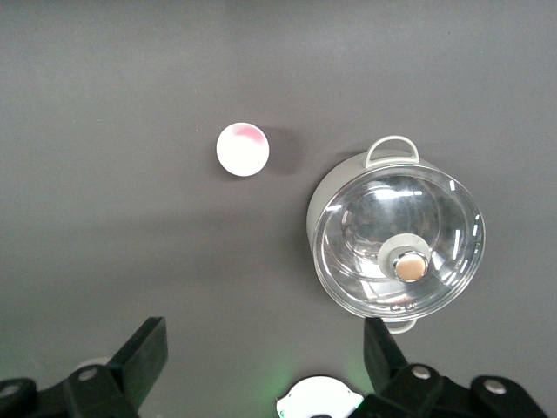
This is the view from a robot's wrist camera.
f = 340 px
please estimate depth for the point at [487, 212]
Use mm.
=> ~593 millimetres
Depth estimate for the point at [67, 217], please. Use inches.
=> ~24.3 inches
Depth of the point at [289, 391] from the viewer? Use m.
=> ~0.723 metres
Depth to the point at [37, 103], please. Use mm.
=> ~556 millimetres
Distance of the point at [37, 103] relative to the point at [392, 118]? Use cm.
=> ~58.9 centimetres
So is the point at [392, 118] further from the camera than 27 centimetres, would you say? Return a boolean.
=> true
